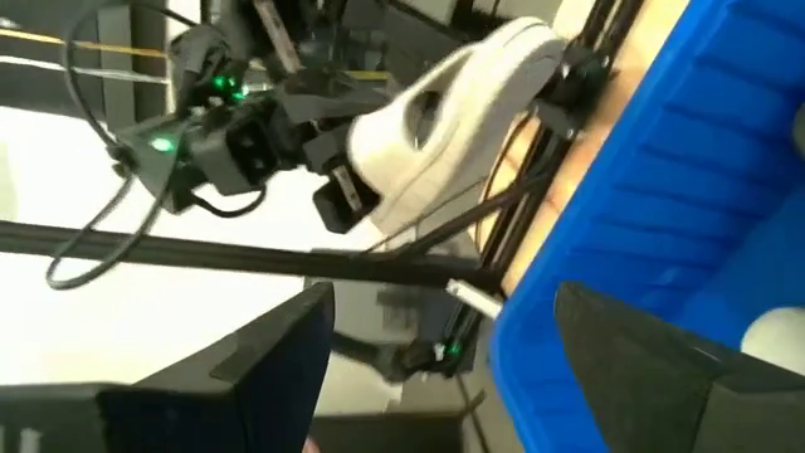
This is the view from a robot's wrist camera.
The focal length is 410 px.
Prompt: How far should the end effector advance along its axis to be level with the white slide at (487, 81)?
Response: Approx. 15 cm.

Prompt: How far to the side of the end effector does the white slide at (487, 81) lie?
Response: Right 3 cm.

Prompt: The white slide at (487, 81) - up or down from the gripper axis in the wrist image?
Response: Up.

